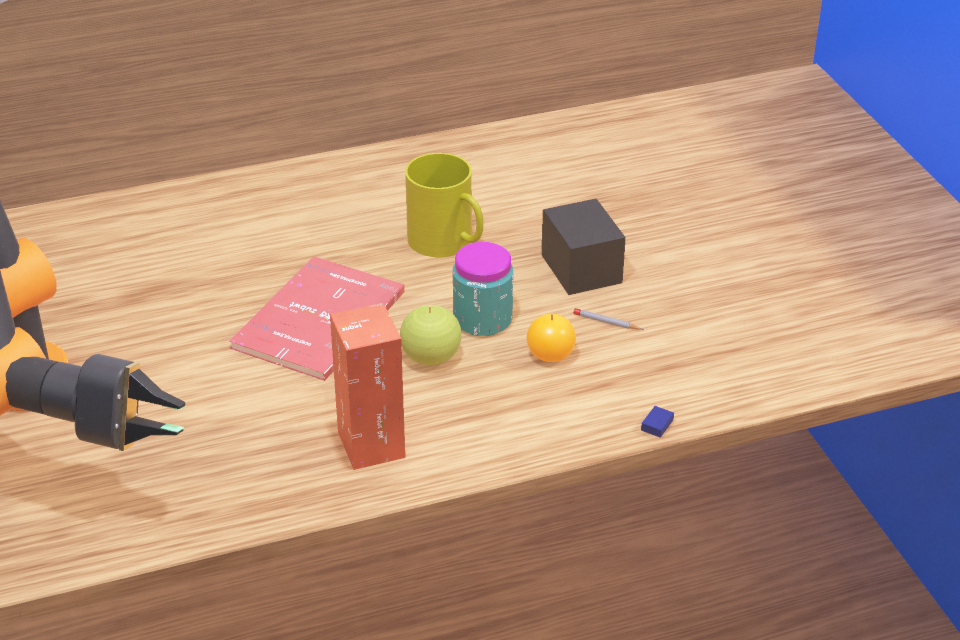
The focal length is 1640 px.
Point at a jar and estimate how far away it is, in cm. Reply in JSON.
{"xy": [483, 288], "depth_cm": 206.4}
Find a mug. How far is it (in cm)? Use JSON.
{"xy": [440, 205], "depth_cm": 220.2}
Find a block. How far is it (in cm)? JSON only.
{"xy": [657, 421], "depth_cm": 197.1}
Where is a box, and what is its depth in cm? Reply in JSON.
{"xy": [368, 385], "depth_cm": 185.1}
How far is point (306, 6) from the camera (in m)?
4.280
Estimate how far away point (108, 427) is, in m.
1.783
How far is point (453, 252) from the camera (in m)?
2.256
